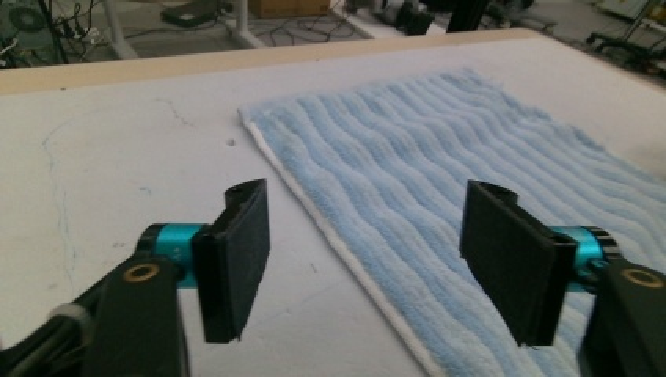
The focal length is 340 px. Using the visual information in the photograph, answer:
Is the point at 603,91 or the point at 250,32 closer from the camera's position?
the point at 603,91

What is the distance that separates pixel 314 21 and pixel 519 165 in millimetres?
2240

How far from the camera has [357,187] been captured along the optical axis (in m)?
0.20

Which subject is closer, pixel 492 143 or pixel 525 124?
pixel 492 143

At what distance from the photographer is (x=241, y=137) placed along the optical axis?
22.1 centimetres

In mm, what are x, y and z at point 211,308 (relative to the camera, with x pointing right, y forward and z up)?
(-26, 73, -26)

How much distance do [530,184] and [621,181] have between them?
0.09m

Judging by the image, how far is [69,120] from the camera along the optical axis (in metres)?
0.21

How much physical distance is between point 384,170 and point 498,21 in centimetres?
332.6

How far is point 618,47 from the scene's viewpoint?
9.230ft

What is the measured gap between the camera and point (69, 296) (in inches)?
5.19

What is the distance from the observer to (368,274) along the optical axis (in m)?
0.16

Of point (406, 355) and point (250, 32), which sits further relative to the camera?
point (250, 32)

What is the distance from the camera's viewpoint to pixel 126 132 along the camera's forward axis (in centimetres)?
20.6

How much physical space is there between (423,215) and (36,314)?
179mm

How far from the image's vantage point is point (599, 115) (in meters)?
0.34

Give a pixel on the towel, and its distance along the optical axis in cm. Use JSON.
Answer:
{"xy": [439, 181], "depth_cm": 22.1}

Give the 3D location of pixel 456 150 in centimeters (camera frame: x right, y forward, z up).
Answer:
(9.1, 25.2, 2.9)
